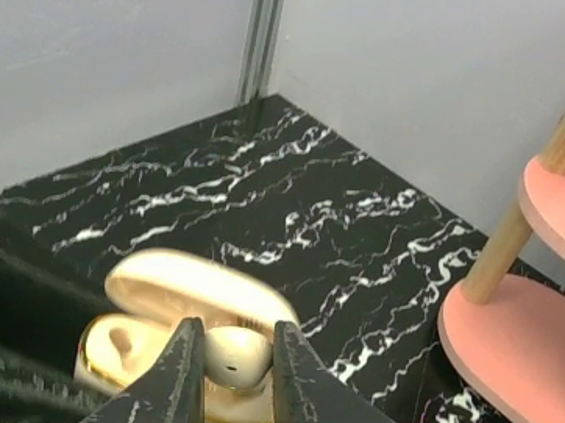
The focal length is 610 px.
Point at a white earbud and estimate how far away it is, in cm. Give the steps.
Location: (238, 351)
Opposite edges: (238, 327), (238, 389)
Size in pixels = 389 − 327 = 62 px
Real size ≈ 1.4 cm
Distance = focal length × real size ÷ size in pixels = 610 × 1.4 ÷ 62 = 13.8 cm
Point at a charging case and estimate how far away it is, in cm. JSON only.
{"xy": [163, 286], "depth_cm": 15.3}
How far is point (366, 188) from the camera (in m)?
0.788
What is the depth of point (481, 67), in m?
0.678
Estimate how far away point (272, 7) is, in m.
0.836
